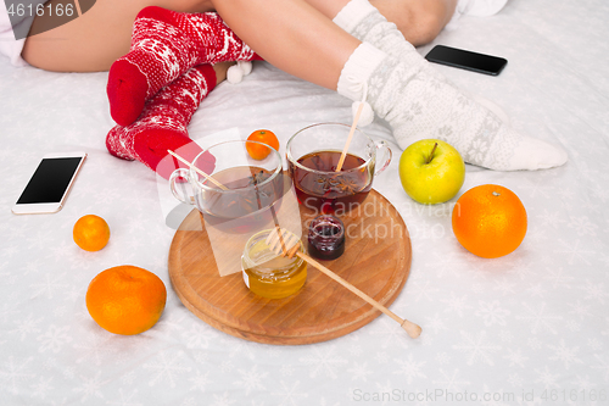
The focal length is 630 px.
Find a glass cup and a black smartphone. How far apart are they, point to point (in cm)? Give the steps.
Glass cup: pixel (232, 185), depth ≈ 65.4 cm
Black smartphone: pixel (467, 60), depth ≈ 103.0 cm
Offset across the image ≈ 40.1 cm
Depth offset = 103.0 - 65.4 = 37.6 cm
Total distance = √(offset across the image² + depth offset²) = √(40.1² + 37.6²) = 55.0 cm
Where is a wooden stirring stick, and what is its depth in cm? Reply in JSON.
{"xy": [291, 249], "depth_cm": 59.5}
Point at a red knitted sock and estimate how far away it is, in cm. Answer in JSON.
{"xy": [167, 55], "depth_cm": 84.8}
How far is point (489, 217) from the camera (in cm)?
64.6
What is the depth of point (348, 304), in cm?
60.6
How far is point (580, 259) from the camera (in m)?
0.684
